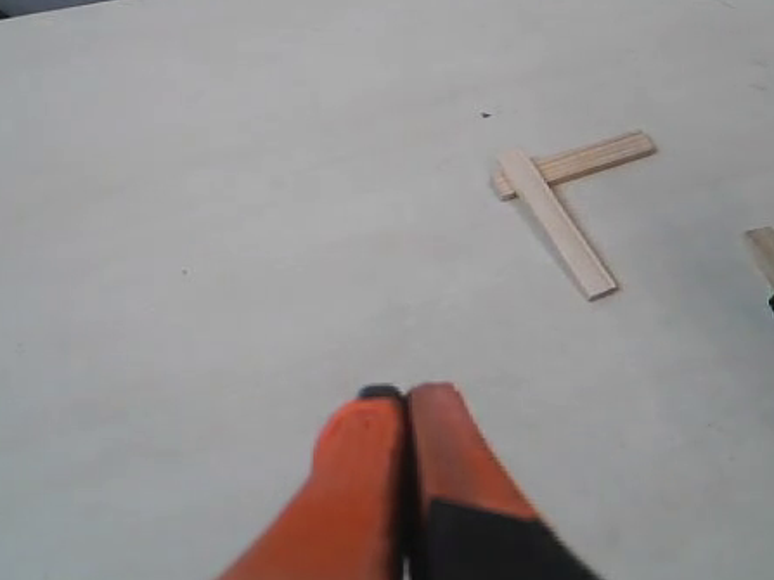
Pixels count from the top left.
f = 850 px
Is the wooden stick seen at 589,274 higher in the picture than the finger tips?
yes
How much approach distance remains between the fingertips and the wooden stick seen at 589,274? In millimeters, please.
348 millimeters
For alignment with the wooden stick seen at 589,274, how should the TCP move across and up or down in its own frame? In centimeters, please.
right 10.7 centimeters / down 13.0 centimeters
